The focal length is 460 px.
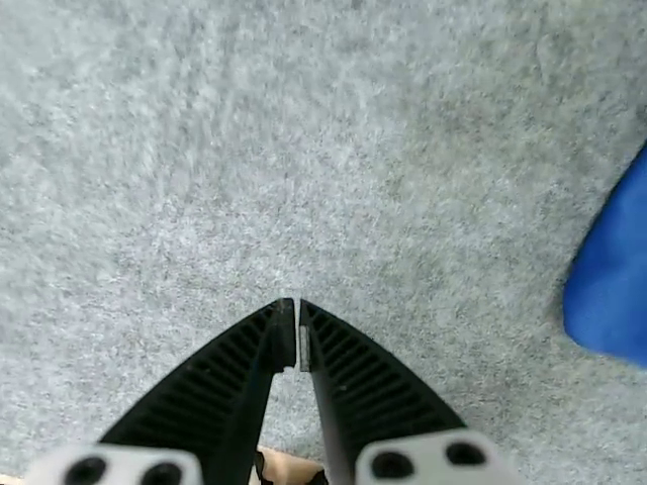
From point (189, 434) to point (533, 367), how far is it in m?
0.211

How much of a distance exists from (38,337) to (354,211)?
17.0cm

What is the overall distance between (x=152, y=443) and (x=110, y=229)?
0.466 feet

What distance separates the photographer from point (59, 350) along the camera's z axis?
9.27 inches

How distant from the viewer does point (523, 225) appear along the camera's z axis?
7.94 inches

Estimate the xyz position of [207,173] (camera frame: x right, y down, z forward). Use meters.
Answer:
(-0.043, -0.027, 0.190)

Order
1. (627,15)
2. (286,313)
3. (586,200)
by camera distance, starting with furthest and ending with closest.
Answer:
(586,200) > (627,15) > (286,313)

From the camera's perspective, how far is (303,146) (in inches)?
7.26

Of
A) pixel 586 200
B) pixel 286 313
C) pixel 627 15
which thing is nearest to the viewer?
pixel 286 313

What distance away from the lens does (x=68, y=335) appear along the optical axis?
231mm

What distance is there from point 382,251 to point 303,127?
6.6 cm

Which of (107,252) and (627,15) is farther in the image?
(107,252)

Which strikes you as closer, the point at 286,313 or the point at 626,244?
the point at 286,313

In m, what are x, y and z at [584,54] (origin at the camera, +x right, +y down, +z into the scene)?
(0.100, -0.067, 0.168)

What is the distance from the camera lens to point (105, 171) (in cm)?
18.9

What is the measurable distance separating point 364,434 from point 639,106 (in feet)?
0.571

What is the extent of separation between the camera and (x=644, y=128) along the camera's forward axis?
0.596 feet

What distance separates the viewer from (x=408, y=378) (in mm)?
95

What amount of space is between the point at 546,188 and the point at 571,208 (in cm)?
1.6

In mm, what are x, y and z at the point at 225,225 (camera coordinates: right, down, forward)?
(-37, -5, 201)

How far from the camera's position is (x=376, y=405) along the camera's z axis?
0.088 meters

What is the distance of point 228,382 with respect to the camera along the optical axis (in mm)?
96

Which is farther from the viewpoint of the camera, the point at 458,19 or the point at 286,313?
the point at 458,19
